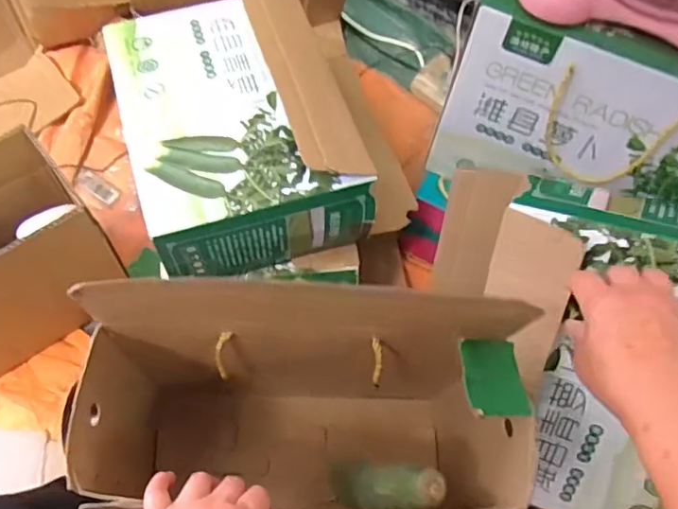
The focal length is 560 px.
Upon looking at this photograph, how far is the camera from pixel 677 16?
1.956 ft

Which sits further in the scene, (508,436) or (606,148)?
(606,148)

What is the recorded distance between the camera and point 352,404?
0.69m

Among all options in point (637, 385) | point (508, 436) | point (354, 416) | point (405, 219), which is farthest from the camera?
point (405, 219)

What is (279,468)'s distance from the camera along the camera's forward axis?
66.3cm

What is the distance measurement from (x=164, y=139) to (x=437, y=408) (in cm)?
46.3

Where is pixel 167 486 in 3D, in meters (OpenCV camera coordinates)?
(-0.133, 0.180, 0.405)

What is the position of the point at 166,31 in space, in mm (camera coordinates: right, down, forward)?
(-236, -297, 781)

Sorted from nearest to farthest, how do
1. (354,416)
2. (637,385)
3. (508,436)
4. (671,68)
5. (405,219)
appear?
(637,385)
(508,436)
(671,68)
(354,416)
(405,219)

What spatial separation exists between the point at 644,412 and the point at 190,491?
0.31 metres

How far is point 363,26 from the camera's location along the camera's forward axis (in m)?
1.18

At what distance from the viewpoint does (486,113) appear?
74.6 cm

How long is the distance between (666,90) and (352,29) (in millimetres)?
716

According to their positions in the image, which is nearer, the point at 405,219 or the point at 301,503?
the point at 301,503

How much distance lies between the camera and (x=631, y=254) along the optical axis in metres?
0.54

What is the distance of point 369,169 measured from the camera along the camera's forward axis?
66.3cm

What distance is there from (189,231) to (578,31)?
1.524 feet

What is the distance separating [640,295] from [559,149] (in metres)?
0.39

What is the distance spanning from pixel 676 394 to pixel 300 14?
2.138 feet

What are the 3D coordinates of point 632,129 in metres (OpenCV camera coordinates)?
(0.323, -0.135, 0.671)

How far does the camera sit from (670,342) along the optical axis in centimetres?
36.8

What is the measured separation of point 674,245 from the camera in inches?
20.57

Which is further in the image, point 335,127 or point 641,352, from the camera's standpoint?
point 335,127
